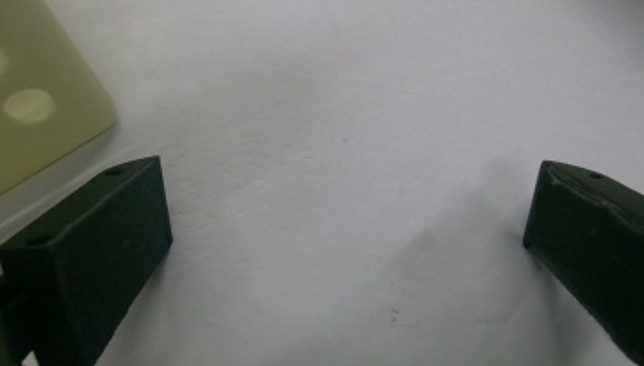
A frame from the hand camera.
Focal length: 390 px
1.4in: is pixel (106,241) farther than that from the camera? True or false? true
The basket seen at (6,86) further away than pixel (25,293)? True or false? true
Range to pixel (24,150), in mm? 94mm
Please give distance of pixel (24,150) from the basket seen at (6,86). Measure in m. 0.020m
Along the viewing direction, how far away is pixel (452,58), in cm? 12.4cm
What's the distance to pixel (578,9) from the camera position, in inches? 5.3in
